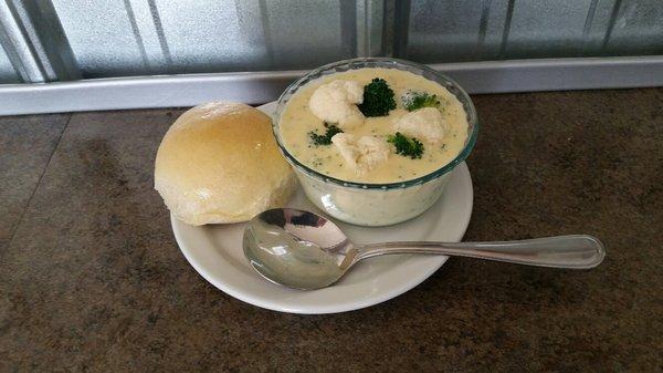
Q1. What's the 3D distance the metal spoon at <336, 255> to the white plate at <356, 282> (centimeters)? Answer in JSON.
A1. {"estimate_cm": 1.8}

Q2. please estimate depth for the dinner roll at <221, 165>
Give it in centimeters. Answer in JSON.
A2. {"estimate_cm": 46.9}

Q3. Tell me if the white plate at <356, 282> is beyond 30 centimetres from the camera. Answer in JSON.
A3. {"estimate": true}

Q4. Is the metal spoon or is pixel <608, 59> the farther one from the camera? Answer in JSON.
A4. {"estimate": "pixel <608, 59>"}

Q5. the cauliflower floret at <360, 151> or pixel <164, 105> nearer to camera
Answer in JSON.
A5. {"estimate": "cauliflower floret at <360, 151>"}

Q6. What distance separates pixel <293, 299> from the camera (centimeters)? Answer in JSON.
A6. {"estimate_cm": 43.6}

